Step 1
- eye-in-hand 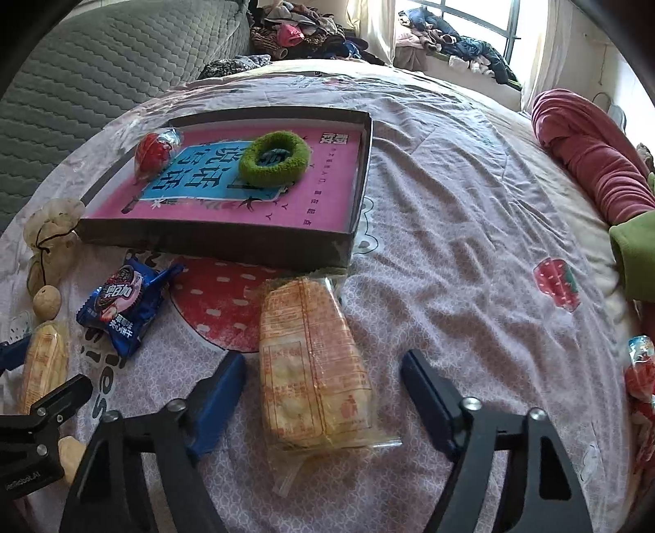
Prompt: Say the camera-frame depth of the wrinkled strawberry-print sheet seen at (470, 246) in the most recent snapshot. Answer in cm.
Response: Depth: 16.7 cm.

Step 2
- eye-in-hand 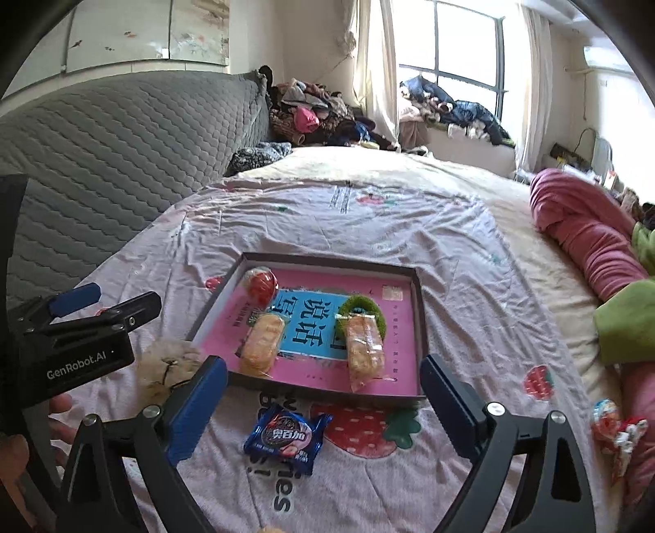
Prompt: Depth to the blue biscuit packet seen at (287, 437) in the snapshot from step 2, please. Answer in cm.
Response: It's roughly 21.3 cm from the lens.

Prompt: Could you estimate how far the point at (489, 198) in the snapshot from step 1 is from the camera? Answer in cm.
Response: That's 21.0 cm.

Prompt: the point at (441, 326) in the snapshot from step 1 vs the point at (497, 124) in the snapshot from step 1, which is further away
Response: Looks like the point at (497, 124) in the snapshot from step 1.

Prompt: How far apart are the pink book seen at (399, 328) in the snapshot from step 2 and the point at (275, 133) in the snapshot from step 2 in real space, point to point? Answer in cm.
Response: Somewhere around 162.9 cm.

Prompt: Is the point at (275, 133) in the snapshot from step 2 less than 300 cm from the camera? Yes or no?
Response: Yes.

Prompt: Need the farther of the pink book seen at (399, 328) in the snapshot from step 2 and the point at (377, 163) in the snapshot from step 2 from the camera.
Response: The point at (377, 163) in the snapshot from step 2, by depth.

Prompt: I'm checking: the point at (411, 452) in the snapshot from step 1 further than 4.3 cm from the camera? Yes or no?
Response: Yes.

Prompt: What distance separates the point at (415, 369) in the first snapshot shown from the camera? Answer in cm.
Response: I'd estimate 9.6 cm.

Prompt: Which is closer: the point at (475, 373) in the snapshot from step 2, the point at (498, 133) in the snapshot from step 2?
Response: The point at (475, 373) in the snapshot from step 2 sits closer.

